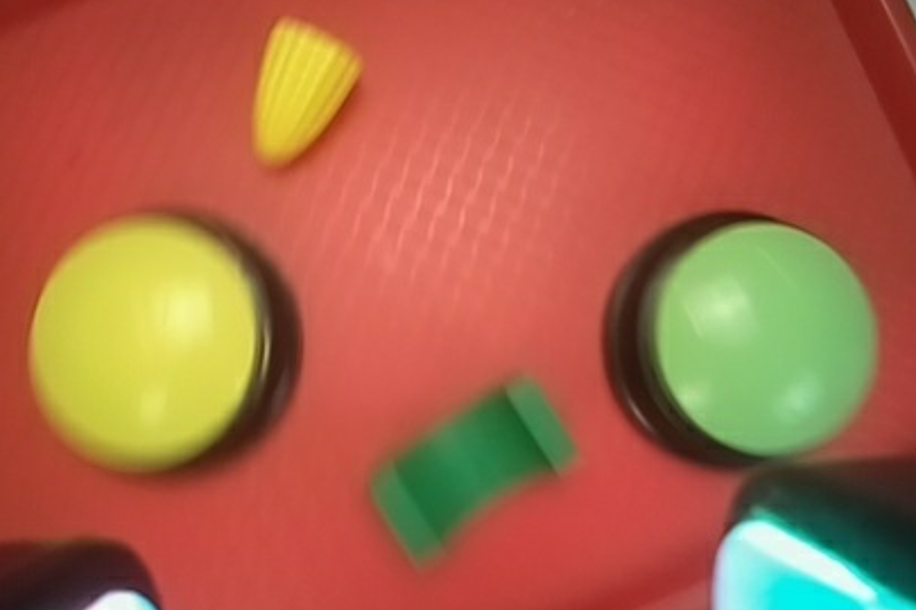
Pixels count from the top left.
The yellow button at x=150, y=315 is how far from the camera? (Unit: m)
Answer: I'd estimate 0.224 meters.
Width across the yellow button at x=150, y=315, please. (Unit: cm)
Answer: Somewhere near 7.1 centimeters.
